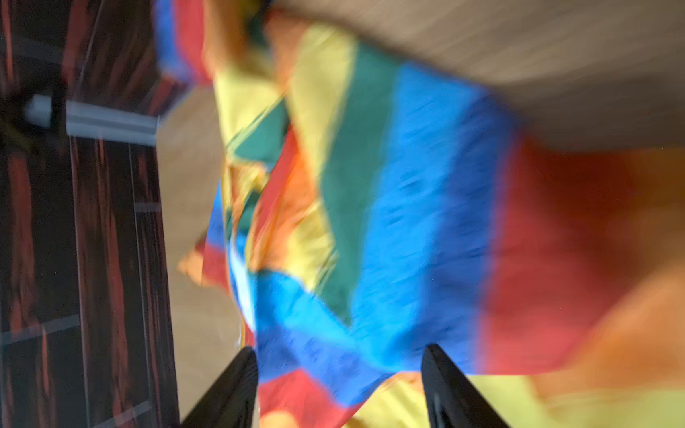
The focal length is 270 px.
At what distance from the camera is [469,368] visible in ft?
0.588

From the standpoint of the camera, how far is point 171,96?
592mm

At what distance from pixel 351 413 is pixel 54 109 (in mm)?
446

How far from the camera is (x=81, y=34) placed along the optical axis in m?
0.391

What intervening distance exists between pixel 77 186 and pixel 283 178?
2.059 feet

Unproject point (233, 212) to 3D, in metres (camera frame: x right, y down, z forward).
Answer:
(-0.146, -0.002, 0.356)

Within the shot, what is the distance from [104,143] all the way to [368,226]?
2.544ft

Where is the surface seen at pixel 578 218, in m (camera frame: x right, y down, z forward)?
(0.135, 0.002, 0.158)

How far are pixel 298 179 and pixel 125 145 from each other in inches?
26.37

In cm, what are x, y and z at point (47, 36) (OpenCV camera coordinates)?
(-44.5, -25.0, 38.6)

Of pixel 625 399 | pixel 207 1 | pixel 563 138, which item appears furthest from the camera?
pixel 207 1

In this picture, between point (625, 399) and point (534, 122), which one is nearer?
point (625, 399)

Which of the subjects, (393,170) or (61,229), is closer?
(393,170)

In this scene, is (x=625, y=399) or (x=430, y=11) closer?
(x=625, y=399)

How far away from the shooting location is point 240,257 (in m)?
0.327

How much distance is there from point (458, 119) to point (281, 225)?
20.0cm

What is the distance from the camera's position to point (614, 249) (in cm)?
14.8

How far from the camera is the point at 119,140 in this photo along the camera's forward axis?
0.676 metres

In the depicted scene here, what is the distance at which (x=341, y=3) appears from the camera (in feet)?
0.918

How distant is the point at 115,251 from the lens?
25.30 inches

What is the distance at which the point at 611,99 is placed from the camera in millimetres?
162

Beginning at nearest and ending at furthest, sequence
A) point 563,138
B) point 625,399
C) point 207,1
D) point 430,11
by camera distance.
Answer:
point 625,399 < point 563,138 < point 430,11 < point 207,1

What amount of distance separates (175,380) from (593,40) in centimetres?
94.8
